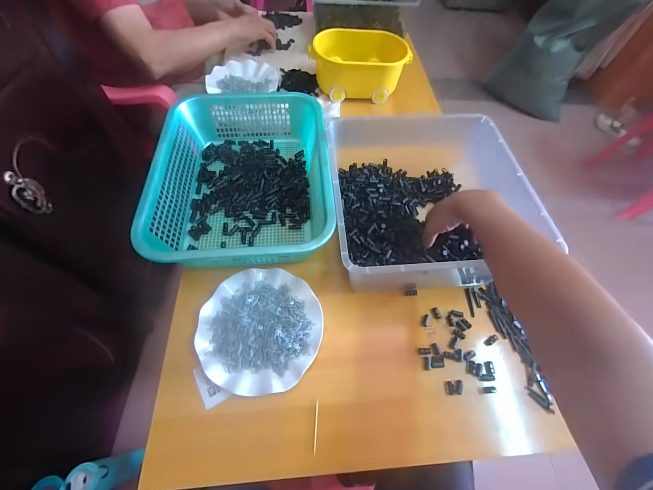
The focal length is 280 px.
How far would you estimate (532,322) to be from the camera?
0.27 metres

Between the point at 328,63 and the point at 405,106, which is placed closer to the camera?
the point at 328,63

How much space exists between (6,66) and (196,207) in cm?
34.3

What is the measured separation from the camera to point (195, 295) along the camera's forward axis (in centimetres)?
48.0

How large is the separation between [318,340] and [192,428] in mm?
210

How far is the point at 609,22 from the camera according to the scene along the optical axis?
1.19 m

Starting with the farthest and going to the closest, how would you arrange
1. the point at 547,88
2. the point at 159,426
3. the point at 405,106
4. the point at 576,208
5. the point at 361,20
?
the point at 576,208, the point at 547,88, the point at 361,20, the point at 405,106, the point at 159,426

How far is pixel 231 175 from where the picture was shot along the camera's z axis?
0.59m

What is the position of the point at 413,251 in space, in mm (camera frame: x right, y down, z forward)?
(146, 12, 473)

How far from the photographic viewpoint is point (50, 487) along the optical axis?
532 millimetres

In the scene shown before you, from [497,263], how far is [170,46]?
83.4 centimetres

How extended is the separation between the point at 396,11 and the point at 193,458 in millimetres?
1166

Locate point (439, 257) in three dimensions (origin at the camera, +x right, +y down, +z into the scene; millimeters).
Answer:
(189, 21, 474)

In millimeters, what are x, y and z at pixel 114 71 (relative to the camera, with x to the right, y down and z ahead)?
(-538, -441, 716)

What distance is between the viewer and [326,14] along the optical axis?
0.85m

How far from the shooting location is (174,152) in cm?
53.1

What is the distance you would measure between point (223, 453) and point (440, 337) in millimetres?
361

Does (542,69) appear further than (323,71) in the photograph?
Yes

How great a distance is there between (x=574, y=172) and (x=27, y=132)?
7.337ft

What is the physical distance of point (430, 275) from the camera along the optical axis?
0.49 metres

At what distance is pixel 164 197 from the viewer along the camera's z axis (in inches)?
18.96

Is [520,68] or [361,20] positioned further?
[520,68]

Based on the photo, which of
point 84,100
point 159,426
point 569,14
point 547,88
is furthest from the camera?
point 547,88
